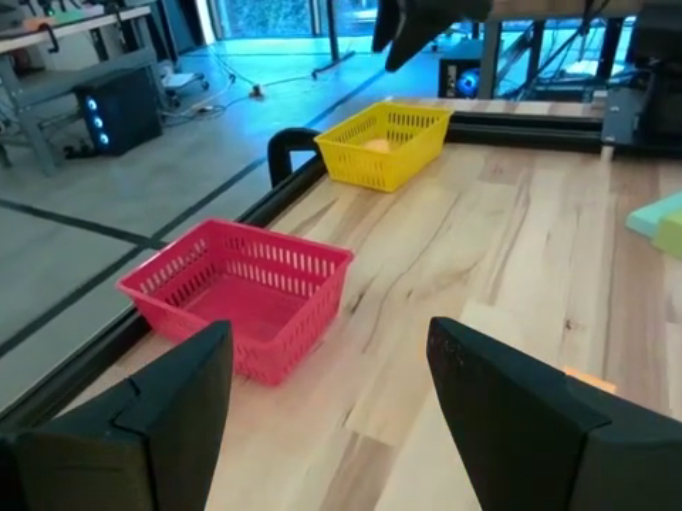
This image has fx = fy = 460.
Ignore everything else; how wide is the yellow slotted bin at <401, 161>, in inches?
Best guess: 7.0 in.
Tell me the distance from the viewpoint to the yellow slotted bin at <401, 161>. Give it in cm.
I'd say 52.0 cm.
